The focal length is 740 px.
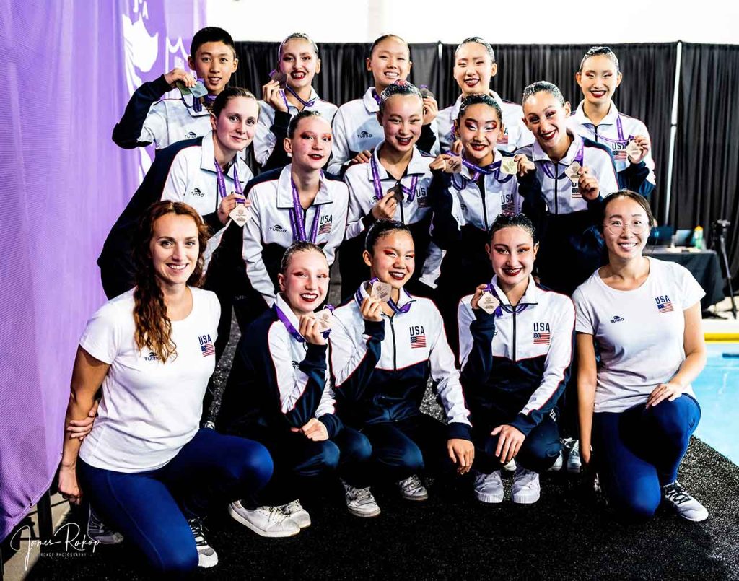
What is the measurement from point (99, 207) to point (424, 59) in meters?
5.26

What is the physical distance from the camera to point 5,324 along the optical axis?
2391mm

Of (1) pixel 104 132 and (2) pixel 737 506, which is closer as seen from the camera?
(2) pixel 737 506

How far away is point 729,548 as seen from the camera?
262 cm

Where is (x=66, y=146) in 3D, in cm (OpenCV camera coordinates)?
(-124, -59, 301)

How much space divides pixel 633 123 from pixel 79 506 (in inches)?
124

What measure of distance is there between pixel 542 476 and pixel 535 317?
74 centimetres

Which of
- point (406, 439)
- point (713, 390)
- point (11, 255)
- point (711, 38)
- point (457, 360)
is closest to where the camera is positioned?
point (11, 255)

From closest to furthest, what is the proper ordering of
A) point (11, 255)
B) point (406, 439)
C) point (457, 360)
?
point (11, 255)
point (406, 439)
point (457, 360)

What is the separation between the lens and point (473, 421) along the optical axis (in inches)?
121

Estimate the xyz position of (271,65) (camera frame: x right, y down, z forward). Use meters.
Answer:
(-1.07, -2.46, 8.05)

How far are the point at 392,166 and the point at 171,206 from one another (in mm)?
1234

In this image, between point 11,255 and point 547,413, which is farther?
point 547,413

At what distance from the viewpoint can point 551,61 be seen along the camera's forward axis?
816 cm

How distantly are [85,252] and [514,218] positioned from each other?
1.96m

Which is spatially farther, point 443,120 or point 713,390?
point 713,390

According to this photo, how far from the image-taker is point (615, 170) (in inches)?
134

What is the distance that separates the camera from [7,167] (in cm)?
242

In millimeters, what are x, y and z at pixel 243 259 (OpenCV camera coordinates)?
(-554, -136, 3248)

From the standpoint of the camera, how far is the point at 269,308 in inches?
116

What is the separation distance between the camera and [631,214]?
290cm

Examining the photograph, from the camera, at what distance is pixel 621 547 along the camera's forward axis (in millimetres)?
2637

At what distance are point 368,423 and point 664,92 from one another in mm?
6682
